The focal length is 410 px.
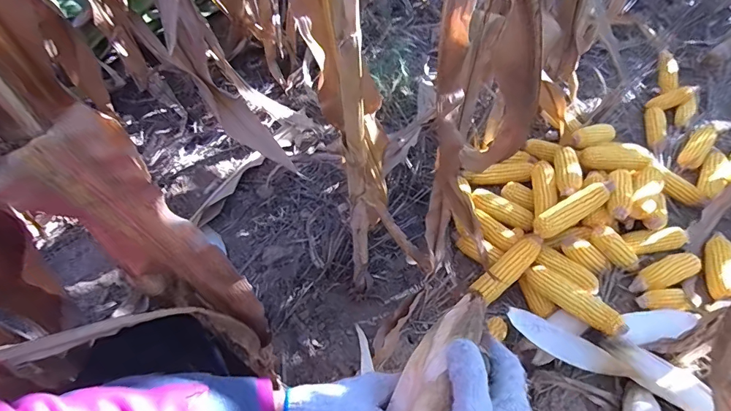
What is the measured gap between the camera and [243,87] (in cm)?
113.9

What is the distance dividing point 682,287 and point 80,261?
4.407 feet

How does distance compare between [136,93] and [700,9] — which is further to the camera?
[700,9]

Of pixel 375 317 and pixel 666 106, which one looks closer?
pixel 375 317

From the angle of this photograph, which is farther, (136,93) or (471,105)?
(136,93)

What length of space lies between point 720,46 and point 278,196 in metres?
1.489

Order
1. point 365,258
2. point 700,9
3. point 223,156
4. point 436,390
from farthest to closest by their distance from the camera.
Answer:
point 700,9 → point 223,156 → point 365,258 → point 436,390

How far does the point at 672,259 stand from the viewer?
0.922 meters

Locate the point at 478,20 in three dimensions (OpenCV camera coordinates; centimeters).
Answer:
(18.2, -29.7, 66.0)

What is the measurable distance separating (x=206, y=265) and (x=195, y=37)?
1.017 feet

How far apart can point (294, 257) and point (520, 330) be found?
50.7 cm

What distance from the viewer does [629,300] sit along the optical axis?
34.79 inches

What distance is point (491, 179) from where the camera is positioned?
1079 millimetres

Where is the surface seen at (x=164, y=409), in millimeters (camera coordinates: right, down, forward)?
(-163, 166, 334)

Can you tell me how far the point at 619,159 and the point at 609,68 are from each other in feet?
1.380

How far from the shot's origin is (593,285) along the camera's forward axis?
86.0 cm

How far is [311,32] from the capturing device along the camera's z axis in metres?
0.506

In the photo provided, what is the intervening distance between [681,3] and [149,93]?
76.97 inches

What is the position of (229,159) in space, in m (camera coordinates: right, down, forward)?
(-0.365, -0.124, 1.098)

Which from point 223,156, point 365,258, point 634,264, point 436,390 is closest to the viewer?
point 436,390

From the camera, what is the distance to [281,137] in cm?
116.1

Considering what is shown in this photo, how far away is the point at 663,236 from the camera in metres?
0.949

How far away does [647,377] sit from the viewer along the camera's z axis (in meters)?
0.736
